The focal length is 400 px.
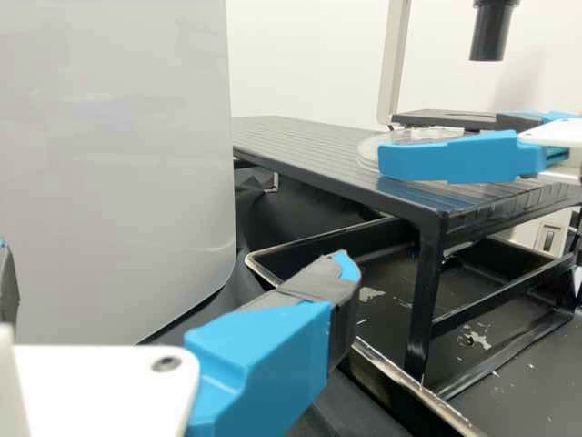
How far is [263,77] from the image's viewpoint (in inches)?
44.37

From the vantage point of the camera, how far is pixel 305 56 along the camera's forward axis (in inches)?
43.12

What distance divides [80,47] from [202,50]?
0.104m

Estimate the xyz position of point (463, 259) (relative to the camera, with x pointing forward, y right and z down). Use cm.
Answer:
(53.1, 22.6, 5.2)

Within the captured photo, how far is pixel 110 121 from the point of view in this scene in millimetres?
291

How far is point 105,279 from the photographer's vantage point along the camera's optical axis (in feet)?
1.027

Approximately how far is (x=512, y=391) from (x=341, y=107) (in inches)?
34.02

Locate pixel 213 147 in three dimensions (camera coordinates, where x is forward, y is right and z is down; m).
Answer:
(0.375, -0.070, -0.067)

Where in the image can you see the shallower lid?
[409,140]

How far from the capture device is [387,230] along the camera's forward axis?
1.826ft

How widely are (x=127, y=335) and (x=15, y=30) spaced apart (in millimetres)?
229

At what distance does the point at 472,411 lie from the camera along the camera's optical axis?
29.6 centimetres

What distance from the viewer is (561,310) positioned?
1.379 ft

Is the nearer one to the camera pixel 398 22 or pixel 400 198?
pixel 400 198

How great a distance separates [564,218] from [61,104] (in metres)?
0.577

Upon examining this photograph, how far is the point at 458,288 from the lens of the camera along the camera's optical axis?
47.1cm

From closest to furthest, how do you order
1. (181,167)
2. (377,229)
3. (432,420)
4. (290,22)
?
1. (432,420)
2. (181,167)
3. (377,229)
4. (290,22)

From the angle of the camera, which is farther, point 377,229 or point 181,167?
point 377,229
